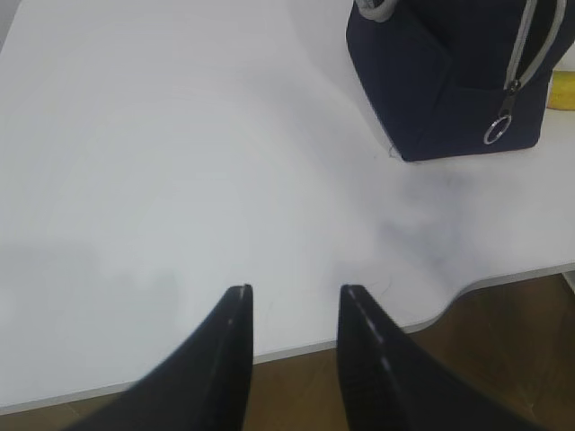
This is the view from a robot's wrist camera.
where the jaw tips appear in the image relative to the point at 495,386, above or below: above
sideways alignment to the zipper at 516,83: 0.194 meters to the right
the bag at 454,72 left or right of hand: right
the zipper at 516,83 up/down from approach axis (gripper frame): 0.032 meters up
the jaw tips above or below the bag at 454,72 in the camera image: below
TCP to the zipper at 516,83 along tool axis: 0.300 meters
